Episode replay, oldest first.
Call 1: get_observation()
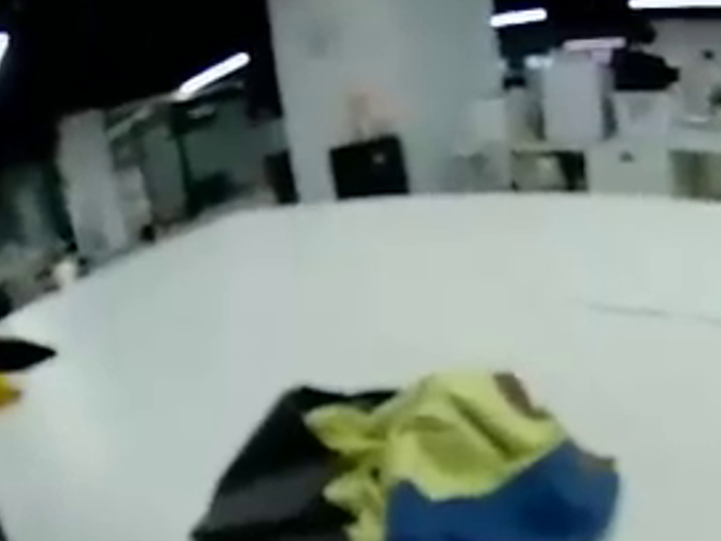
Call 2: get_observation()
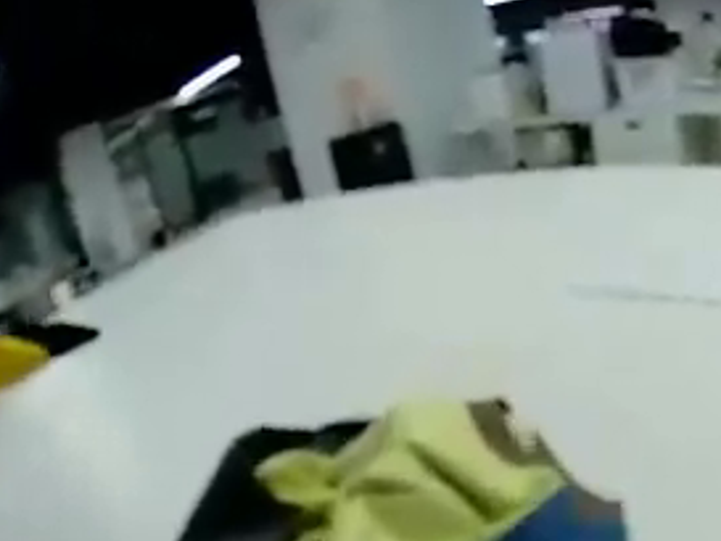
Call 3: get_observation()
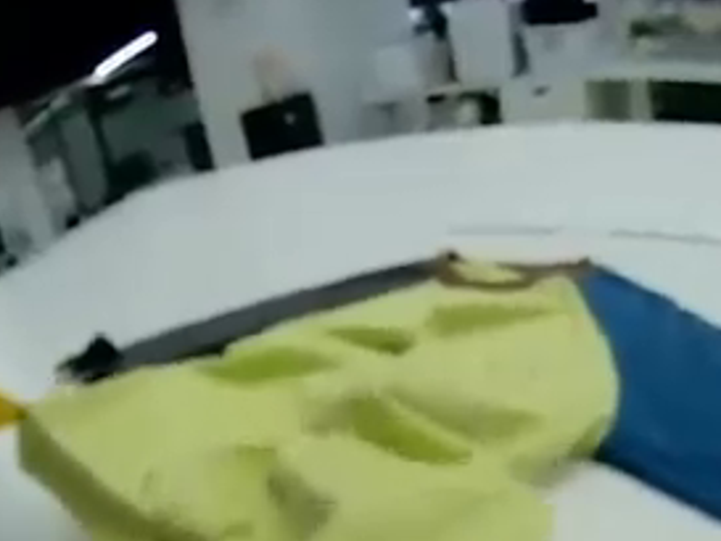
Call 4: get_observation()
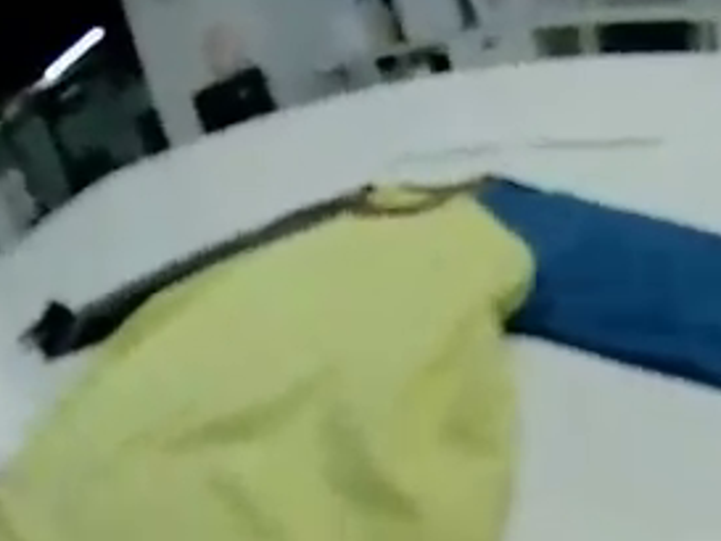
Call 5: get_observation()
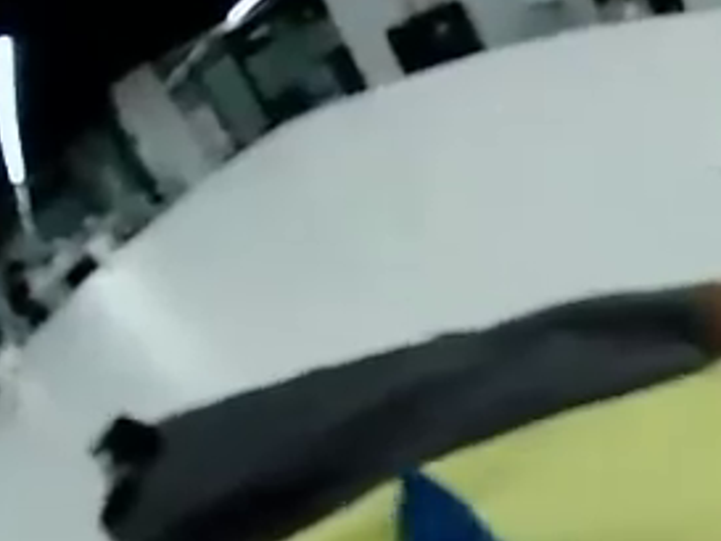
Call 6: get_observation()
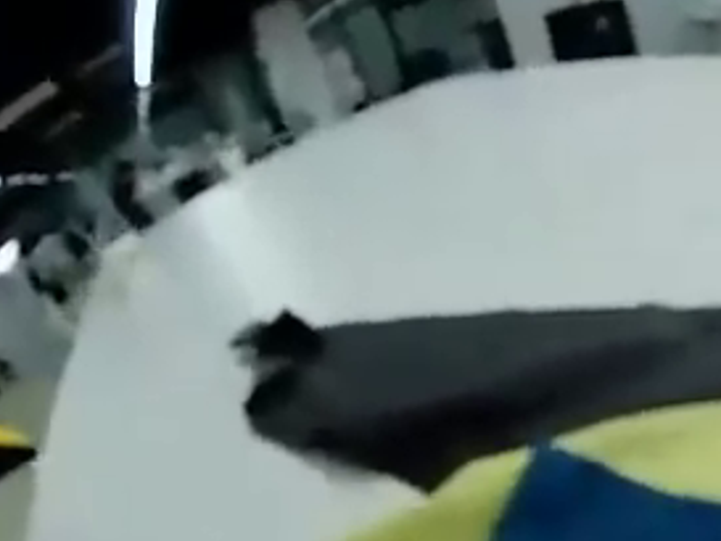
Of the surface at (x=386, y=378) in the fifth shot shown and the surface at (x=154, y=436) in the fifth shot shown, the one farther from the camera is the surface at (x=154, y=436) in the fifth shot shown.
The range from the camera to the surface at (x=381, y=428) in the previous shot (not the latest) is 22 cm.
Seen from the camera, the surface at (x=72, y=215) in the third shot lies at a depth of 552 cm.
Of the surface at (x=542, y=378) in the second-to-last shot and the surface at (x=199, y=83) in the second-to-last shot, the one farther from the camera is the surface at (x=199, y=83) in the second-to-last shot.
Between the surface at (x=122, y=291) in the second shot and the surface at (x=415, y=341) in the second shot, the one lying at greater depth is the surface at (x=122, y=291) in the second shot.
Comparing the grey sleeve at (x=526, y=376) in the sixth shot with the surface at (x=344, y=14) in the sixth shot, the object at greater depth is the surface at (x=344, y=14) in the sixth shot.
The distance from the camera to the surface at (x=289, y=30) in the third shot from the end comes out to 295 cm.
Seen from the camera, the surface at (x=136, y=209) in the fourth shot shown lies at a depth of 99 cm.
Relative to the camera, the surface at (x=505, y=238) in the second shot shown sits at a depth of 76 cm.
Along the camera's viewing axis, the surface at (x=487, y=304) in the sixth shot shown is 33 cm out.
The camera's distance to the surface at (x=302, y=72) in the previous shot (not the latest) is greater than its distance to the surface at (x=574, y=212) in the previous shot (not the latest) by 494 cm.
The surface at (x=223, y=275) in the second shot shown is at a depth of 111 cm.
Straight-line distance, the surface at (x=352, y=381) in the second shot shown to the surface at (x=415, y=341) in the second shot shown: 8 cm.
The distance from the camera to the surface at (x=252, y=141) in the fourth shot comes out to 118 cm.
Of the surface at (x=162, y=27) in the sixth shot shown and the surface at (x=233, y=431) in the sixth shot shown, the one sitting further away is the surface at (x=162, y=27) in the sixth shot shown.
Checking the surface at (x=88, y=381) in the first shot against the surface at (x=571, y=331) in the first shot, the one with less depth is the surface at (x=571, y=331) in the first shot.
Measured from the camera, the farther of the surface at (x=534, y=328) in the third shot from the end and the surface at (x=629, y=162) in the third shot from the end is the surface at (x=629, y=162) in the third shot from the end.
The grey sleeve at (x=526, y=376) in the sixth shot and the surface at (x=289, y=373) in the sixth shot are 16 cm apart.
